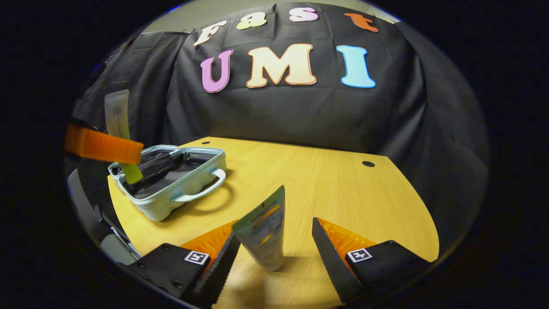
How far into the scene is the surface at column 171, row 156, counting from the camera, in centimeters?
43.0 centimeters
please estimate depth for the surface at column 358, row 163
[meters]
0.507 meters
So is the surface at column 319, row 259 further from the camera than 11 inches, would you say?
no
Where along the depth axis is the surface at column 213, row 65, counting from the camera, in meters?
0.652 meters
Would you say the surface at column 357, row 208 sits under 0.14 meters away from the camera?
no
